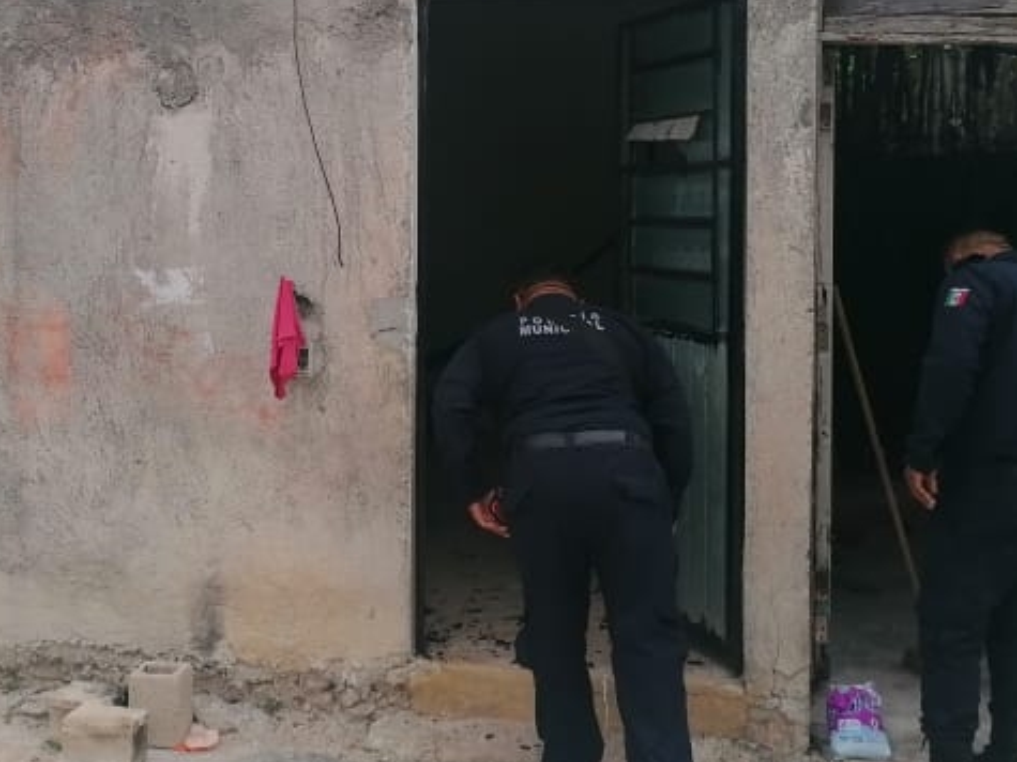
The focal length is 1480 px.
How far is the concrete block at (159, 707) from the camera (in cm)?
485.5
